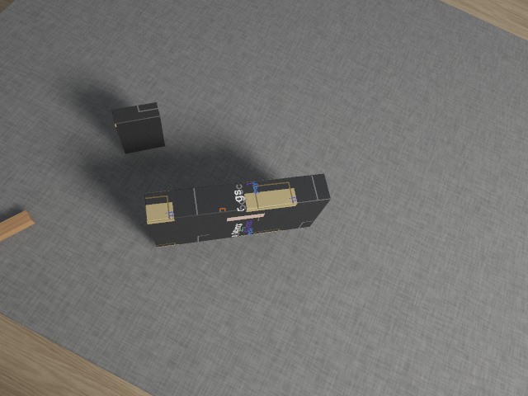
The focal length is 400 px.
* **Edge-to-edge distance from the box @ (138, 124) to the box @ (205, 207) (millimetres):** 137
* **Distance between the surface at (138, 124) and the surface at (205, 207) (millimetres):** 192
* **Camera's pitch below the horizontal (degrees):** 66
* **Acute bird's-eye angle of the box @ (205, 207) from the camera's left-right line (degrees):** 11
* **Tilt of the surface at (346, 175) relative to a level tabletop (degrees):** 0
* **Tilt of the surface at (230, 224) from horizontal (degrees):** 90
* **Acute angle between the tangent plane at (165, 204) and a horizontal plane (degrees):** 0
